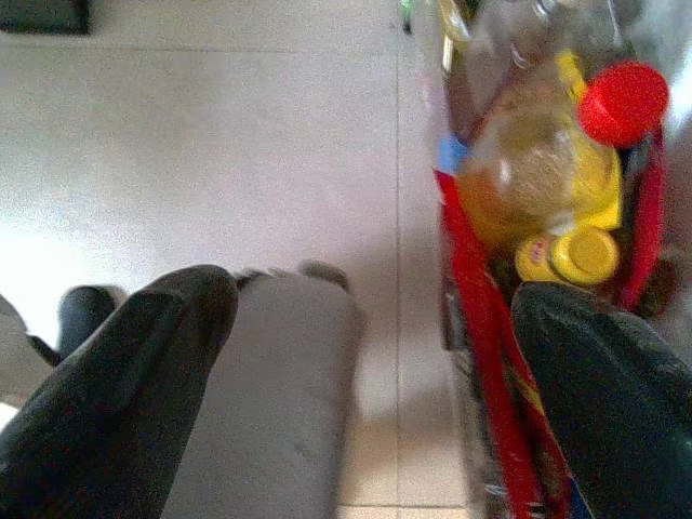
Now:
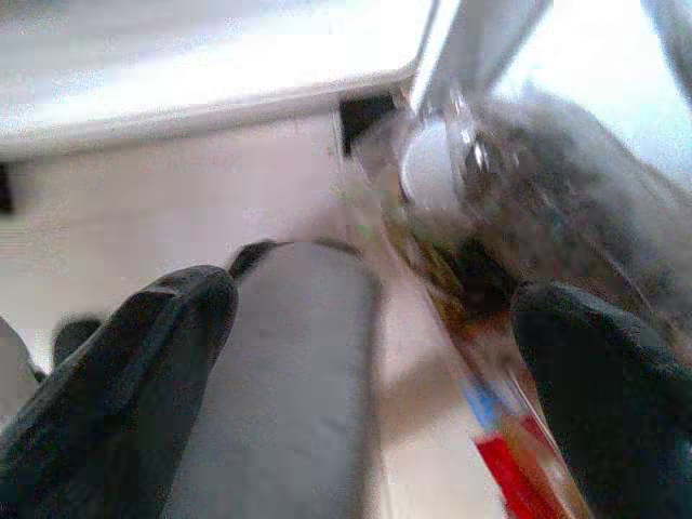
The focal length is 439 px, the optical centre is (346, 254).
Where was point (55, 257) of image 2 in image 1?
[117, 75]
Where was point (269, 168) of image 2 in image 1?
[327, 24]
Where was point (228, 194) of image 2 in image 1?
[287, 41]
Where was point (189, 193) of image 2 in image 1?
[252, 35]
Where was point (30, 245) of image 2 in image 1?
[95, 60]
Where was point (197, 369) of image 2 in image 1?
on the gripper
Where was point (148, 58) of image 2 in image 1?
out of view
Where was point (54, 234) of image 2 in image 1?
[120, 53]
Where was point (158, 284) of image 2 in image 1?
on the gripper
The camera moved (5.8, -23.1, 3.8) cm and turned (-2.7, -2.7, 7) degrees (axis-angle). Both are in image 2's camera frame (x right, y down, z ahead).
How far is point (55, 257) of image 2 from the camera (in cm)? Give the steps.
Same point in image 1: (117, 75)
Lens distortion: small
With the camera's turn undone = (117, 75) rotated by (2.7, 2.7, -7) degrees = (118, 83)
Parallax in y = 83 − 257 = -174 px
Pixels from centre = 83 − 254 = -171 px
Depth = (focal length × move down − pixels from centre × move ahead) / parallax = (439 × (-23.1) − (-171) × 3.8) / (-174) = (-10140.9 − (-649.8)) / (-174) = -9491.1 / (-174) = 54.5 cm
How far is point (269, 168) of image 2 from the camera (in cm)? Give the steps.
Same point in image 1: (327, 24)
Lens distortion: small
With the camera's turn undone = (327, 24) rotated by (2.7, 2.7, -7) degrees = (318, 1)
Parallax in y = 1 − 168 = -167 px
Pixels from centre = 1 − 254 = -253 px
Depth = (focal length × move down − pixels from centre × move ahead) / parallax = (439 × (-23.1) − (-253) × 3.8) / (-167) = (-10140.9 − (-961.4)) / (-167) = -9179.5 / (-167) = 55.0 cm
